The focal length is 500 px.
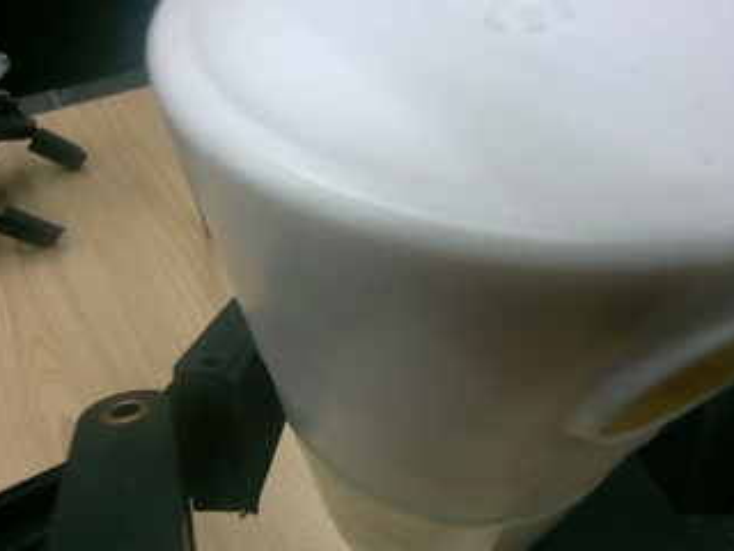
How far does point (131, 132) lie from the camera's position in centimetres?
49.4

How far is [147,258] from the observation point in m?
0.385

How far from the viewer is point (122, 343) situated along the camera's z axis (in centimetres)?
33.6

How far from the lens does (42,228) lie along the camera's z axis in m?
0.378

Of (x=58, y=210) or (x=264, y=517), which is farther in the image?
(x=58, y=210)

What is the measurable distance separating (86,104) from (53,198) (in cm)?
14.7

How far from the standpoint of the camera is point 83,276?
374 millimetres

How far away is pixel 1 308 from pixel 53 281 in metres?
0.035

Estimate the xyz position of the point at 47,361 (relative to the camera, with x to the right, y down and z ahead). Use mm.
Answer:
(-202, 54, 328)

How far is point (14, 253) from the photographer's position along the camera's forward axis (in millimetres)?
389

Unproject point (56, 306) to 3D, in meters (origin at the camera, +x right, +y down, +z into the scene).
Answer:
(-0.213, 0.021, 0.356)

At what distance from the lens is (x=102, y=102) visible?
0.527 metres

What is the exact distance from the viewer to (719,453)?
0.067 metres

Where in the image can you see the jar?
(512, 251)

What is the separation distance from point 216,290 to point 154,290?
0.143 feet

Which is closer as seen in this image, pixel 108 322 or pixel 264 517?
pixel 264 517

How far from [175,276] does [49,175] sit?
180mm
